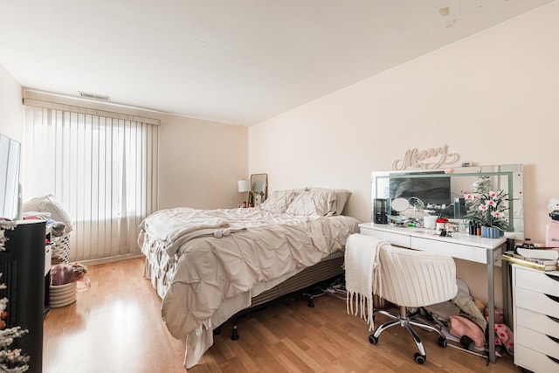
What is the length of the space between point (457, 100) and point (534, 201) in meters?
1.06

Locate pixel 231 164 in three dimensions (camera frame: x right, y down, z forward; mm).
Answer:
(-1048, -481, 5148)

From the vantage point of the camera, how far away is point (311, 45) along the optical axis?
7.48 ft

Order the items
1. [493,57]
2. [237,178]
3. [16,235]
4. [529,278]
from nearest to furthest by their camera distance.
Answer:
[16,235], [529,278], [493,57], [237,178]

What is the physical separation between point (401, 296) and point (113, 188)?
423cm

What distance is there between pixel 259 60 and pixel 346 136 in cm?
151

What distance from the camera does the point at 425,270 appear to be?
1.60 meters

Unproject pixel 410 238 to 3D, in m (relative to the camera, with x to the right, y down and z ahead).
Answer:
(1.20, 0.47, 2.13)

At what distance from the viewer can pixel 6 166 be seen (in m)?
1.72

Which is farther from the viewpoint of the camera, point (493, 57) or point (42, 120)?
point (42, 120)

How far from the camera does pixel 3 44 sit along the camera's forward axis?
7.27 feet

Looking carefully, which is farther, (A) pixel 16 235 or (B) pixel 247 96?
(B) pixel 247 96

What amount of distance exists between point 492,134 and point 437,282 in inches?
55.9

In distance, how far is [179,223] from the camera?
233 cm

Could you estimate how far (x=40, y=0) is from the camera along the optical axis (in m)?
1.69

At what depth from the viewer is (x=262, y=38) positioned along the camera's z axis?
2.17m

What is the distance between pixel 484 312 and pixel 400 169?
1482 millimetres

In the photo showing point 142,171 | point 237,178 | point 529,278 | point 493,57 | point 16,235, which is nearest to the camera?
point 16,235

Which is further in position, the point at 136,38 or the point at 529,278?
the point at 136,38

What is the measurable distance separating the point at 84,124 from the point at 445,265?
15.8ft

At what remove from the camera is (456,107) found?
2242mm

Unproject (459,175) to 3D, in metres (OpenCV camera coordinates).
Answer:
(1.69, -0.11, 2.20)

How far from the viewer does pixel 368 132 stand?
3.00m
